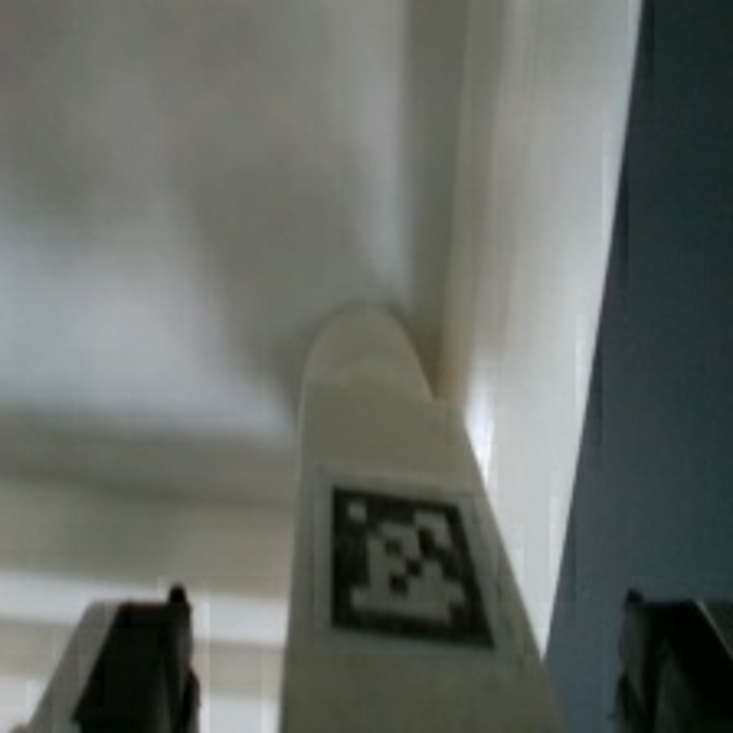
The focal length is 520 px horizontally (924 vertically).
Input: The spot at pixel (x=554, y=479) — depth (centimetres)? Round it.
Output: 12 cm.
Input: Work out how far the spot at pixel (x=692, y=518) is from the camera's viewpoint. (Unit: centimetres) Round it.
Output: 16 cm.
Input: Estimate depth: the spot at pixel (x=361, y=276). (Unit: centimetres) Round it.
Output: 13 cm.
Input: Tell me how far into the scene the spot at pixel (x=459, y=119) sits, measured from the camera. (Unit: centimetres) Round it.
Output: 12 cm.
